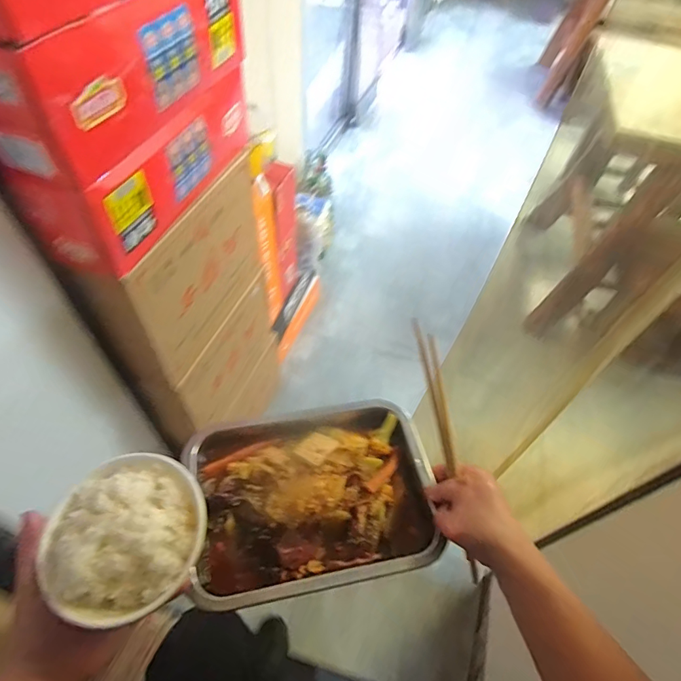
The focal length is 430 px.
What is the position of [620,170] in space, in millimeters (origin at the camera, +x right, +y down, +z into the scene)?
(1403, -852, 2167)

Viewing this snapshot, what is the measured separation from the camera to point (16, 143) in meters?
0.44

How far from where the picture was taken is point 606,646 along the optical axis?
0.33 m

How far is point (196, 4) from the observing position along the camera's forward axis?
545 millimetres

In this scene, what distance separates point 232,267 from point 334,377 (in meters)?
0.75

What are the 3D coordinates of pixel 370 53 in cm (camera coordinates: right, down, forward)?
(17.3, -163.3, 246.0)

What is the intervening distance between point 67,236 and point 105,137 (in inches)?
5.67

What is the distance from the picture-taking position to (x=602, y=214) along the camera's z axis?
1.70 metres

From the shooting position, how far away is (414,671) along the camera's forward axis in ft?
3.59

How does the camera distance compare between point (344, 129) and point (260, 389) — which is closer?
point (260, 389)

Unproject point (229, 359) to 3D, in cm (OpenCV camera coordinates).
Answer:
(-25.7, 4.5, 100.0)

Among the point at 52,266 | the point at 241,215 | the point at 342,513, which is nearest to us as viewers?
the point at 342,513

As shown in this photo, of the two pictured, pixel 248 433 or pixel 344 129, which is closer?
pixel 248 433

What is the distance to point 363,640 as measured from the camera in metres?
1.09

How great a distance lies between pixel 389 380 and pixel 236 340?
66.3cm

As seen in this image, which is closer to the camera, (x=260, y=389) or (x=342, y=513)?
(x=342, y=513)

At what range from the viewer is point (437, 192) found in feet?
8.17

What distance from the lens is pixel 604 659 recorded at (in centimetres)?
32.3

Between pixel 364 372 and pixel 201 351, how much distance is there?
0.77 meters

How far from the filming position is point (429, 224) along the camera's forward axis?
2128 mm

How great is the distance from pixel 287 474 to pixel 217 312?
49.8 cm

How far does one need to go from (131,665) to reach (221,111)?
0.84m

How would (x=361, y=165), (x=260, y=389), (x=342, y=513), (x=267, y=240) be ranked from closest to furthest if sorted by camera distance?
(x=342, y=513)
(x=267, y=240)
(x=260, y=389)
(x=361, y=165)
